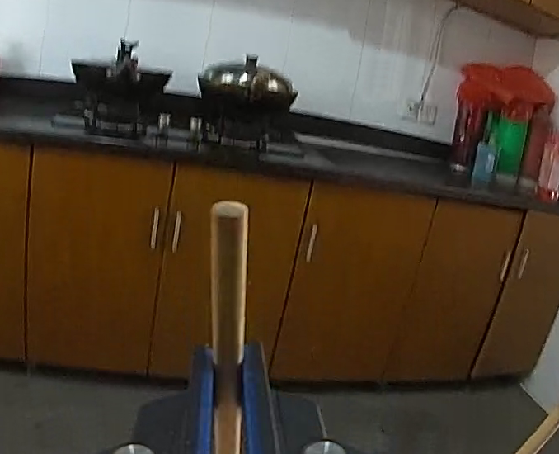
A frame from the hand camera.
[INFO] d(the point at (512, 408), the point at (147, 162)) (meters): 1.6
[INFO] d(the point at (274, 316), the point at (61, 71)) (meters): 1.1
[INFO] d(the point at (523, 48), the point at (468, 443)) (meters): 1.7
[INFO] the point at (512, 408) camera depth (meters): 1.8
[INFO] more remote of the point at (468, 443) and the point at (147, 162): point at (468, 443)
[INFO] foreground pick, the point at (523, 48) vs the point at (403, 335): point at (403, 335)
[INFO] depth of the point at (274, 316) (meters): 1.5
